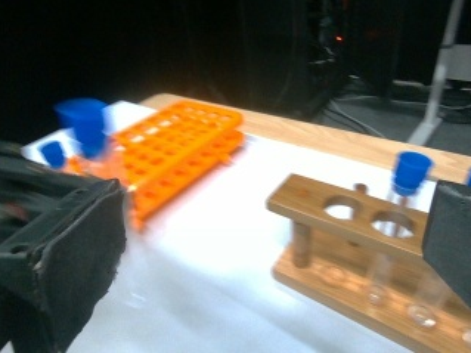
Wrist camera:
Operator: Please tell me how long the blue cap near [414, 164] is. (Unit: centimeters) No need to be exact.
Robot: It's 2cm long.
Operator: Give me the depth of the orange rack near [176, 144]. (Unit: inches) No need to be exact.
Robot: Roughly 14in.
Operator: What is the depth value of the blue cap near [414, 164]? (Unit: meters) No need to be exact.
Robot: I'd estimate 0.16m.
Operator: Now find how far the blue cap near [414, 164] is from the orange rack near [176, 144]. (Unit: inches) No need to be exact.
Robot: approx 10in
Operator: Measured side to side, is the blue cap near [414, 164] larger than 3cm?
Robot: No.
